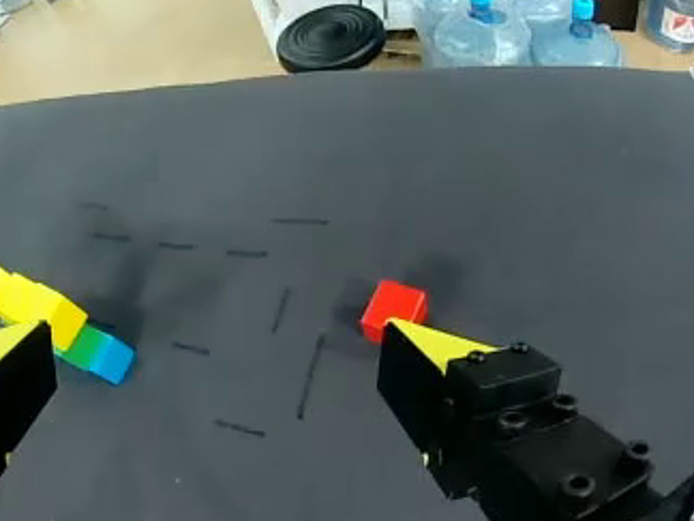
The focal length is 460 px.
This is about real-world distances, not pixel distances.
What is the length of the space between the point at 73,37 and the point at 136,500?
3050 mm

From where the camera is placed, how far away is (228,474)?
25.8 cm

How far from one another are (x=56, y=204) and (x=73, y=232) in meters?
0.061

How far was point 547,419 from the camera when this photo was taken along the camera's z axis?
0.252 ft

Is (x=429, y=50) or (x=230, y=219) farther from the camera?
(x=429, y=50)

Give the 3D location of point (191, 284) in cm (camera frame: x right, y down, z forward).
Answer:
(-11.8, 2.0, 33.7)

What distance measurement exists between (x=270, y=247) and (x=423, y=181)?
12.8cm

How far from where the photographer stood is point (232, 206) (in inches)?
14.54

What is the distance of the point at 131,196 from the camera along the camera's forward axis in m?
0.399

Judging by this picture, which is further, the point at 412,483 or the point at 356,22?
the point at 356,22

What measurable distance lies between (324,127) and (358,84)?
0.063 meters

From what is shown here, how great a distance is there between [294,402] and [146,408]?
10.6cm

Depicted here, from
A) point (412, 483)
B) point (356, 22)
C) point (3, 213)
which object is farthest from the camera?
point (356, 22)

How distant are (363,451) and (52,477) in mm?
227

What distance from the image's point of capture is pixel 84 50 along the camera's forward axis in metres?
2.139

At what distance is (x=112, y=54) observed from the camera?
2.020 meters

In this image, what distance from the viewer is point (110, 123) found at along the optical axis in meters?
0.472

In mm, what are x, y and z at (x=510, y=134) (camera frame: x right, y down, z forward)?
(141, -97, 352)

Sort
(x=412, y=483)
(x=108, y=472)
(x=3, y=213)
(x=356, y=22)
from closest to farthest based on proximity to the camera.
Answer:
(x=412, y=483)
(x=108, y=472)
(x=3, y=213)
(x=356, y=22)

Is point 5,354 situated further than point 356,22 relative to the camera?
No

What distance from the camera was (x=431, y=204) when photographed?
335mm

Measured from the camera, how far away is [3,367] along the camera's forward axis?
7.2cm

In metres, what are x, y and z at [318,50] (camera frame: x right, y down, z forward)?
(-0.059, -0.538, 1.082)
